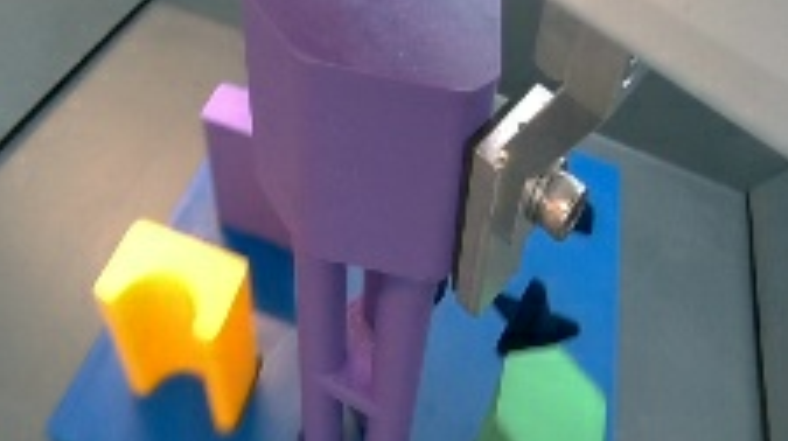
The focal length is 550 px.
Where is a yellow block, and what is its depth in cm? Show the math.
Pixel: (173, 302)
Edge pixels: (100, 284), (256, 356)
Size in the image = sqrt((256 - 100)**2 + (356 - 284)**2) = 172 px
Physical size ~ 6.3 cm
Depth = focal length * physical size / size in the image = 550 * 6.3 / 172 = 20.1 cm
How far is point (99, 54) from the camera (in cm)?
41.8
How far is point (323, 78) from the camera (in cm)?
10.7
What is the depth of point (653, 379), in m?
0.321
